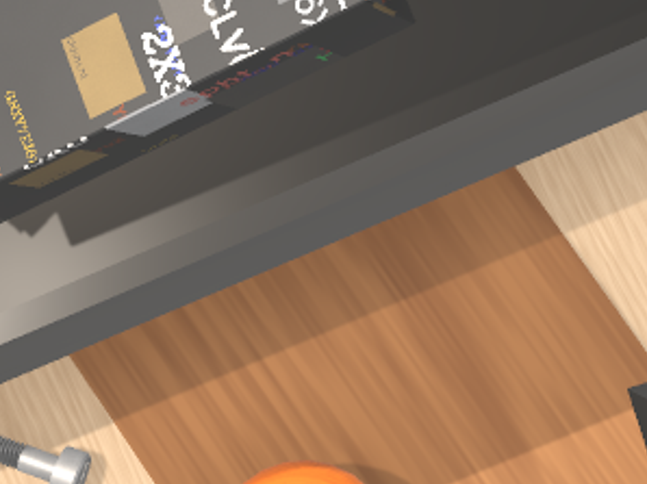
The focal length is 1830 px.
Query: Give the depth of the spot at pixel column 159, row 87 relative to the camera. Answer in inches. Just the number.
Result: 24.5
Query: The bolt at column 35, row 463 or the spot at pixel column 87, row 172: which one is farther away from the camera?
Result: bolt at column 35, row 463
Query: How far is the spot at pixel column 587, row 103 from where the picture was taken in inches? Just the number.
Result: 25.2
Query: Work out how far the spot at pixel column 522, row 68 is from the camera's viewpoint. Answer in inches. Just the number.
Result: 30.9
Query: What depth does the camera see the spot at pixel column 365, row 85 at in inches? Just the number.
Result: 31.1
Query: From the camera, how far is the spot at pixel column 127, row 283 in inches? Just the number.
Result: 24.7
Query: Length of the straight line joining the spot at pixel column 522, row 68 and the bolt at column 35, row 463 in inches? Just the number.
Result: 10.5
